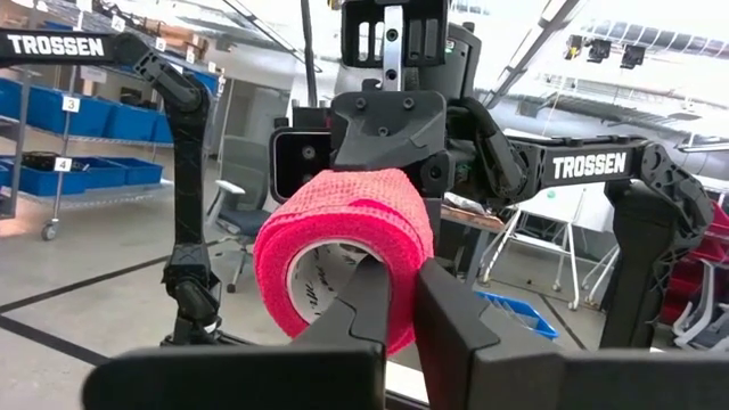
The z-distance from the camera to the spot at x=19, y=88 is 2.5 metres.
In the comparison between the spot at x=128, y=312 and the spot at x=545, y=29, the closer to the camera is the spot at x=128, y=312.
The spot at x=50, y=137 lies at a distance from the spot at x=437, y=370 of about 3.7 metres.
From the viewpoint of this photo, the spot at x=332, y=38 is 5.0 metres away.
